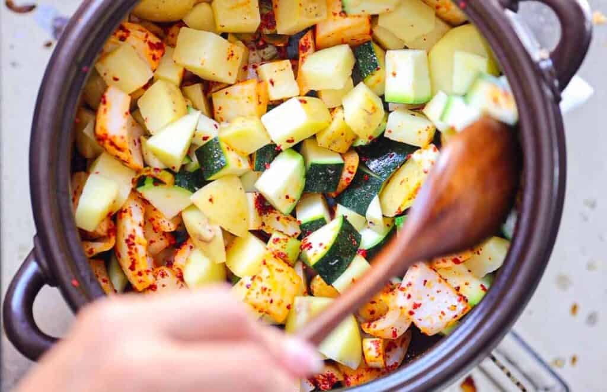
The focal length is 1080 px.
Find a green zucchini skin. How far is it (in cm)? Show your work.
Pixel: (337, 253)
Opposite edges: (321, 276), (354, 228)
Apparent size = sqrt((354 - 321)**2 + (276 - 228)**2) = 58 px
Real size ~ 3.0 cm
Depth = focal length * real size / apparent size = 1080 * 3.0 / 58 = 55.9 cm
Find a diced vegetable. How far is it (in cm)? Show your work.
Pixel: (119, 128)
Opposite edges: (107, 87), (132, 169)
Apparent size = sqrt((132 - 107)**2 + (169 - 87)**2) = 86 px
Real size ~ 4.3 cm
Depth = focal length * real size / apparent size = 1080 * 4.3 / 86 = 54.0 cm
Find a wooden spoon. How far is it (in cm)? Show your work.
Pixel: (440, 214)
Opposite edges: (313, 343), (515, 137)
Apparent size = sqrt((515 - 313)**2 + (343 - 137)**2) = 289 px
Real size ~ 13.0 cm
Depth = focal length * real size / apparent size = 1080 * 13.0 / 289 = 48.6 cm
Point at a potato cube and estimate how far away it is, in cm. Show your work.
Pixel: (208, 55)
Opposite edges: (177, 41), (237, 70)
Apparent size = sqrt((237 - 177)**2 + (70 - 41)**2) = 67 px
Real size ~ 3.5 cm
Depth = focal length * real size / apparent size = 1080 * 3.5 / 67 = 56.4 cm
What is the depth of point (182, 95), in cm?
57.2
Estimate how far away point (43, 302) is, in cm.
59.0
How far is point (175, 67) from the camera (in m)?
0.561
